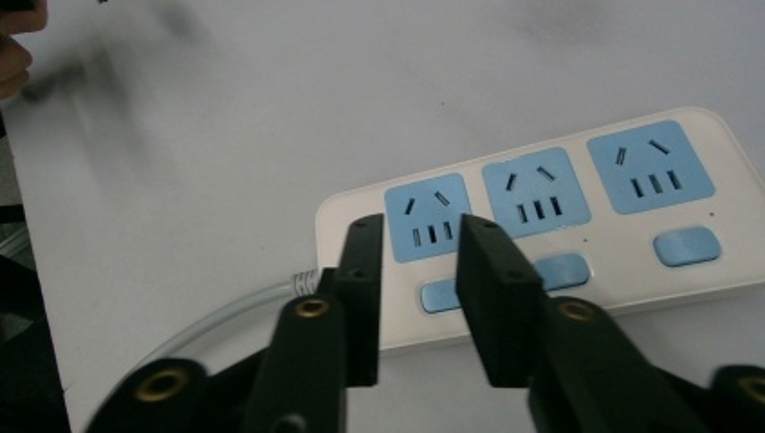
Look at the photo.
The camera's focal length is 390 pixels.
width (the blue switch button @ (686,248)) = 1.2 cm
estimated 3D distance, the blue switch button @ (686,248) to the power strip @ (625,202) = 2.4 cm
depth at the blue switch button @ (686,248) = 13.2 cm
